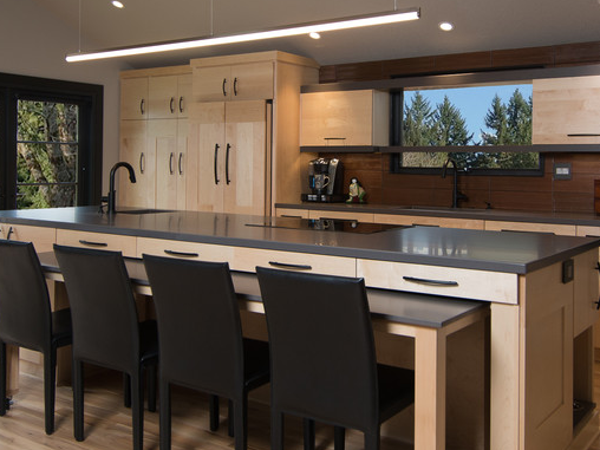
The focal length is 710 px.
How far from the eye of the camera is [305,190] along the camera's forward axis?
618cm

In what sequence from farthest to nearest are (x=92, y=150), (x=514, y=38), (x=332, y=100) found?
(x=92, y=150) > (x=332, y=100) > (x=514, y=38)

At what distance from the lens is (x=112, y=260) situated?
2.87 m

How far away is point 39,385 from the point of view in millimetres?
3971

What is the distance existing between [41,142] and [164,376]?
4.35m

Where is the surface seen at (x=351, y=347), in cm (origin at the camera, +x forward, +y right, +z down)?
(229, 16, 39)

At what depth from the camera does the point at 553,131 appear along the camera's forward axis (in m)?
4.74

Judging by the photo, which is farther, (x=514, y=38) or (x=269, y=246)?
(x=514, y=38)

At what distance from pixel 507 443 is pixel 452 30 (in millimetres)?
3459

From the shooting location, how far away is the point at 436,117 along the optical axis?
566 centimetres

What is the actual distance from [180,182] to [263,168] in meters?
1.08

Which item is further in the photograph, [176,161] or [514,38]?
[176,161]

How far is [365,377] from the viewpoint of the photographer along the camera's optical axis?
7.48ft

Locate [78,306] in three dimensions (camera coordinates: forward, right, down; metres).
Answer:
(3.12, -0.95, 0.34)

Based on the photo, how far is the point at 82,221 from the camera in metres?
3.87

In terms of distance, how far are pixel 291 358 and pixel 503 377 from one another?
0.72 m

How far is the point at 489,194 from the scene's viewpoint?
17.6ft

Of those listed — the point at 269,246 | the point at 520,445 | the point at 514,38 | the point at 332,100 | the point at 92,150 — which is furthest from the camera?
the point at 92,150

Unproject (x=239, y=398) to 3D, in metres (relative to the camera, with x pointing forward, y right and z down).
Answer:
(2.63, -0.22, 0.62)

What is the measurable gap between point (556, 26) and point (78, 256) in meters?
3.50

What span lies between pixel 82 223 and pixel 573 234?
297 centimetres

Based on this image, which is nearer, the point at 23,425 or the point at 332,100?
the point at 23,425

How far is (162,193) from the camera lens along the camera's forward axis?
22.3 ft
